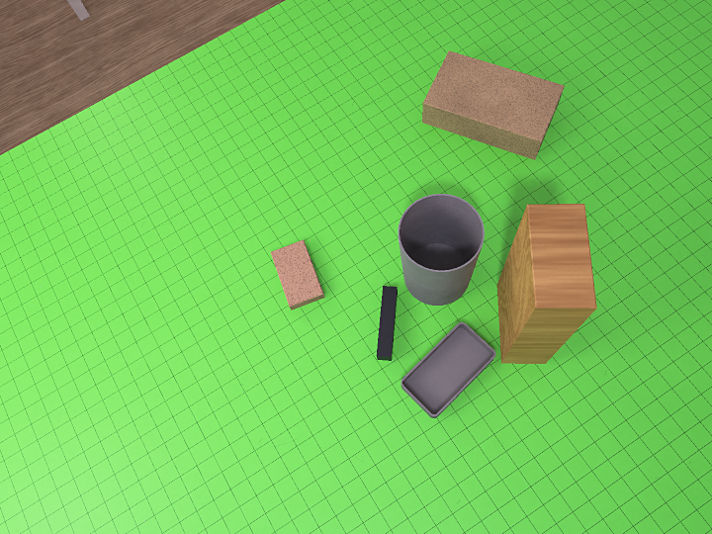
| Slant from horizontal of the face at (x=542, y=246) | 0° |
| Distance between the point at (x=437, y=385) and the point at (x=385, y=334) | 0.06 metres |
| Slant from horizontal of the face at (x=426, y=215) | 88° |
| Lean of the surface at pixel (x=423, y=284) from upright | 2° |
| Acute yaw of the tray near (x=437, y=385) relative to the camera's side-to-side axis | 44° |
